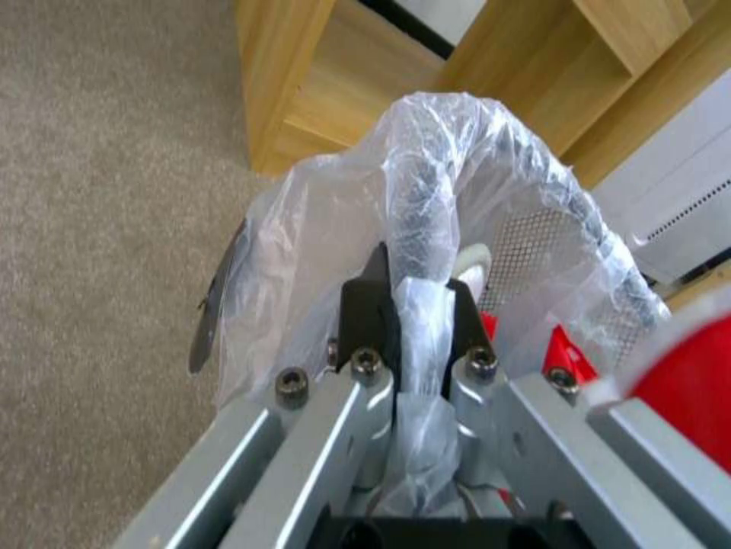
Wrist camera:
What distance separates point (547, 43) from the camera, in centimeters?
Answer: 78.3 cm from the camera.
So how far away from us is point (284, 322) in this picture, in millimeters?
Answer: Approximately 159 mm.
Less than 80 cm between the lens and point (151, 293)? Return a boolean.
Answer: True
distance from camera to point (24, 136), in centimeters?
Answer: 40.8 cm, roughly.
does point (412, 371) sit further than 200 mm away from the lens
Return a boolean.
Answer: False
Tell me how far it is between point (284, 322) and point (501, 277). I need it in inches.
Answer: Around 5.1 in, point to point.
